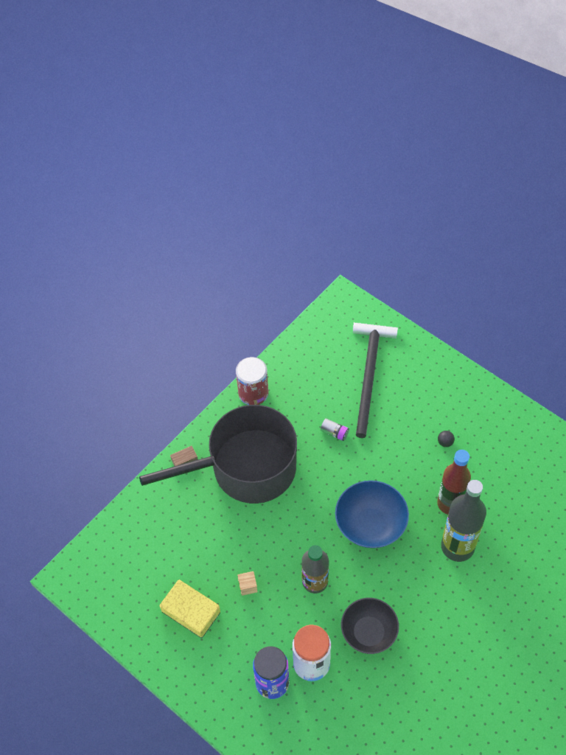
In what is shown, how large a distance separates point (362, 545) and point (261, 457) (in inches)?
13.26

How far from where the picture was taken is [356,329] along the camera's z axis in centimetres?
272.3

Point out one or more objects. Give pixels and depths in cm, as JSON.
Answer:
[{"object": "pot", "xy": [246, 455], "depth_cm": 256.3}, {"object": "block", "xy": [247, 583], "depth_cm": 236.2}]

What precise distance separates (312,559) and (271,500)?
10.83 inches

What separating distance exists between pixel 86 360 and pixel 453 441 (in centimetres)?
155.7

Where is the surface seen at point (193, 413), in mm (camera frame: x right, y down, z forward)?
(-292, 117, 3549)

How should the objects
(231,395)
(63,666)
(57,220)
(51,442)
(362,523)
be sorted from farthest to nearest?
1. (57,220)
2. (51,442)
3. (63,666)
4. (231,395)
5. (362,523)

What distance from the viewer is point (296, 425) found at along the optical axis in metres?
2.608

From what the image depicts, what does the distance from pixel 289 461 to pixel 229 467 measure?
5.55 inches

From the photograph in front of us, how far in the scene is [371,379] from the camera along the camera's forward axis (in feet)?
8.672

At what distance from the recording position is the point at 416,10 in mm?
4512

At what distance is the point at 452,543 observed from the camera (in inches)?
92.59

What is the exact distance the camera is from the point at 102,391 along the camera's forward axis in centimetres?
360.0

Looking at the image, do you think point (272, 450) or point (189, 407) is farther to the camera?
point (189, 407)

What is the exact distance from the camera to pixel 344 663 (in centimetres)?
230.0

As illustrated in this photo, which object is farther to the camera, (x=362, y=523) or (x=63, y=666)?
(x=63, y=666)

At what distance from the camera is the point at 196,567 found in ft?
7.946

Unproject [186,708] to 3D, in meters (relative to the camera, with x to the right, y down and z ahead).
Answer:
(-0.201, 0.688, 2.258)
